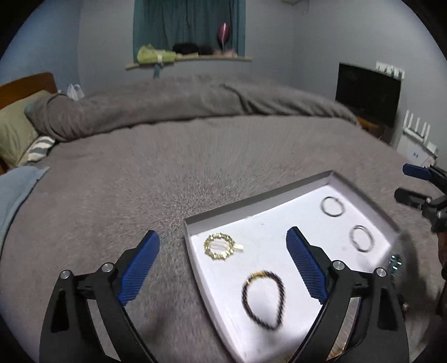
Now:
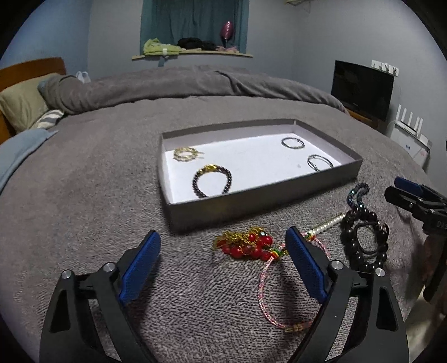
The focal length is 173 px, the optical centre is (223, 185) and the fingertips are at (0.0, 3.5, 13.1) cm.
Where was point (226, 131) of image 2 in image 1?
[260, 203]
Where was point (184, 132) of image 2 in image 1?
[212, 212]
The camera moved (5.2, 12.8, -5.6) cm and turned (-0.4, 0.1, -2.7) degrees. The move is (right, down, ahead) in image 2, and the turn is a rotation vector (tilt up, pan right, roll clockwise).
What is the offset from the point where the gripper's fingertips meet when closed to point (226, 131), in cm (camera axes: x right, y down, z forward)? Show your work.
Same point in image 1: (260, 203)
Lens distortion: small
With the camera's turn undone = (260, 203) rotated by (0.4, -0.1, 2.7) degrees = (259, 203)
Disparity in y = 203 - 131 = 72 px
Pixels from centre = 203 - 185 = 18 px
Depth = (focal length × move down - pixels from centre × move ahead) / disparity = (173 × 12.8 - 18 × (-5.6)) / 72 = (2214.4 - (-100.8)) / 72 = 2315.2 / 72 = 32.2 cm
Right of the camera ≈ 0.5 cm
Down from the camera ≈ -10.2 cm
Offset = (right, down, depth) - fingertips = (0.5, -10.2, 32.2) - (0.0, 3.5, 13.1) = (0.5, -13.7, 19.1) cm
Between the fingers? no
